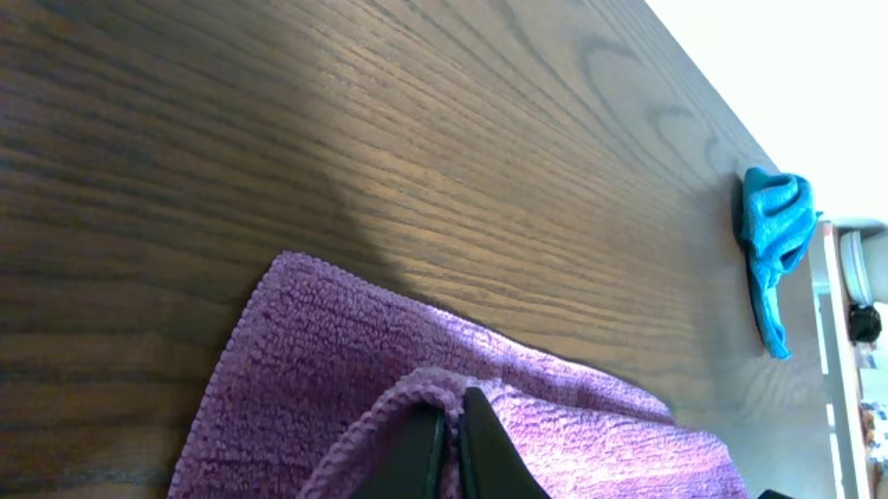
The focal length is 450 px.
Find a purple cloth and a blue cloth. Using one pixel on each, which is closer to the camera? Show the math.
Purple cloth: at (343, 352), depth ≈ 13.7 cm
Blue cloth: at (781, 215), depth ≈ 45.8 cm
Depths: 13.7 < 45.8
Closer to the camera: purple cloth
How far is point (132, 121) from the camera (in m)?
0.109
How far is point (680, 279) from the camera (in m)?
0.353
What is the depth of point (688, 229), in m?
0.379
